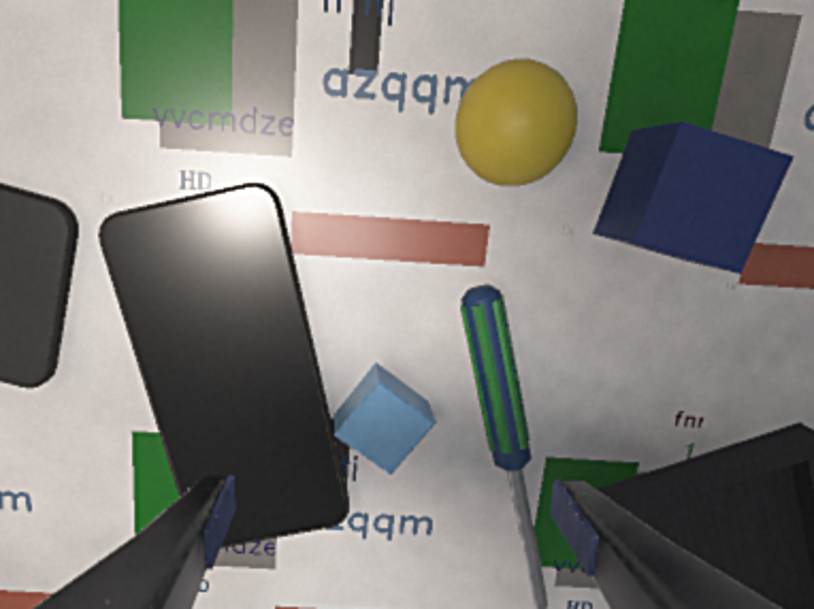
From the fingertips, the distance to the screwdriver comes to 10 cm.
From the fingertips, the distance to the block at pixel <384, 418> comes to 8 cm.
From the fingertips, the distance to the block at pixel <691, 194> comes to 14 cm.
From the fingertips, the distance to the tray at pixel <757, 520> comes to 21 cm.
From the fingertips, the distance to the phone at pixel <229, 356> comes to 12 cm.
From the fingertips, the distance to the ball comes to 12 cm.
